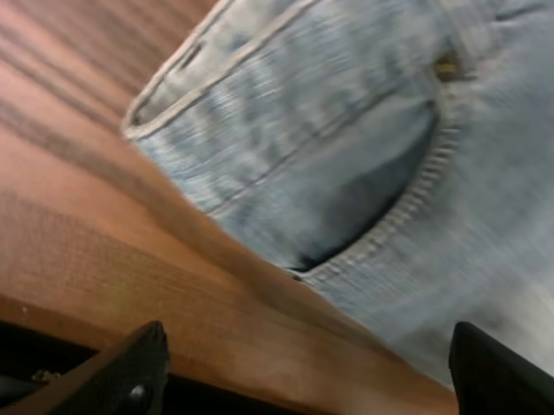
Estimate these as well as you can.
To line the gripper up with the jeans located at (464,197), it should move 7cm to the right and 0cm up.
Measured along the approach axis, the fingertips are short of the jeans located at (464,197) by 8cm.
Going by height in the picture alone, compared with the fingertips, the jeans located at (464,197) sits higher.
